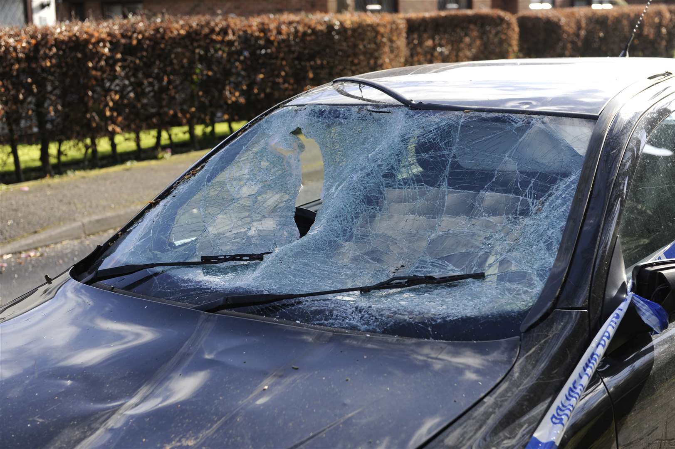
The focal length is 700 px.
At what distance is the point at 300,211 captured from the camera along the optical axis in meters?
2.92

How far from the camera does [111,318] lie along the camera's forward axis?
2.17 meters

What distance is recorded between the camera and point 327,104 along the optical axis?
2.79 metres

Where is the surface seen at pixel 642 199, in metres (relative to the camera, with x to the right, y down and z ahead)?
(0.95, -0.08, 2.17)

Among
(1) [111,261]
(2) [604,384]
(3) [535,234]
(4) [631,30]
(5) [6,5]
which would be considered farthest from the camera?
(4) [631,30]

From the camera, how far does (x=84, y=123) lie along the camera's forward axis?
9.43 metres

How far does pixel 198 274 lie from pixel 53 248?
192 inches

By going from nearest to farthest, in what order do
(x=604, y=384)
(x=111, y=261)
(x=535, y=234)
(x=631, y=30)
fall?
1. (x=604, y=384)
2. (x=535, y=234)
3. (x=111, y=261)
4. (x=631, y=30)

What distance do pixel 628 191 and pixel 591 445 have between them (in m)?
0.78

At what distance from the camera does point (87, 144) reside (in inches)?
381

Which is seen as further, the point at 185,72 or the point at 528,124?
the point at 185,72

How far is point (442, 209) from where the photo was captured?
2.34 m

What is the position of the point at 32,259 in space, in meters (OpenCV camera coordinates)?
(-2.81, 0.32, 6.42)

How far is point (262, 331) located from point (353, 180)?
32.0 inches

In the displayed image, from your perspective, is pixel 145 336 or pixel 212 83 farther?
pixel 212 83

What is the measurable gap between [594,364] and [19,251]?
613cm

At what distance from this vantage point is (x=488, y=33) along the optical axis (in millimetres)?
16078

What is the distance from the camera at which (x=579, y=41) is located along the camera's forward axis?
19031 millimetres

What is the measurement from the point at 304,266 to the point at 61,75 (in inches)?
305

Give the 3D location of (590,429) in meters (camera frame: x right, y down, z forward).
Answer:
(0.61, 0.50, 1.68)

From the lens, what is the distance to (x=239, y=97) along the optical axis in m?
10.9

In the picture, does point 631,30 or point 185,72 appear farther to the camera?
point 631,30

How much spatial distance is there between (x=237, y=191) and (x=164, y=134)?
9720 mm
